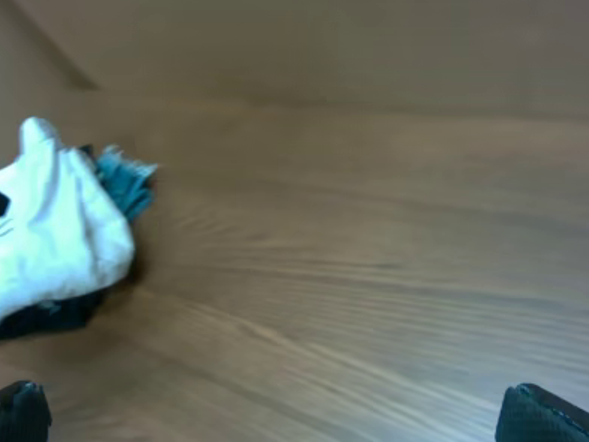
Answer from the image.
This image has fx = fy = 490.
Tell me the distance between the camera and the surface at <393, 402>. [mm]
around 485 millimetres
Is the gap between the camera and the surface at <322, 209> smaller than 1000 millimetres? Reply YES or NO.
YES
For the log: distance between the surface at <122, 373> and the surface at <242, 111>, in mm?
around 465 millimetres
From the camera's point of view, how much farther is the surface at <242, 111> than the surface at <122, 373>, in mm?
around 238 millimetres
